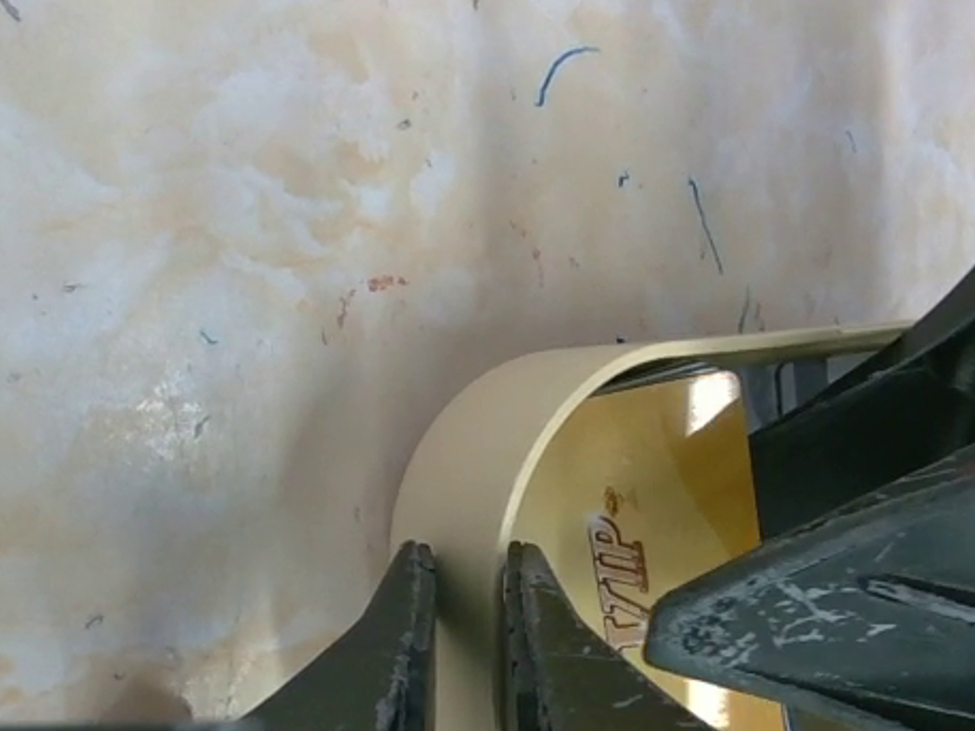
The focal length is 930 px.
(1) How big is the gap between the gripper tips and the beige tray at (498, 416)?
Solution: Estimated at 2.5 centimetres.
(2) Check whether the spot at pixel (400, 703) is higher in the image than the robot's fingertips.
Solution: No.
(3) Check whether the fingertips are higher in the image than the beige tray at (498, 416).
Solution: No.
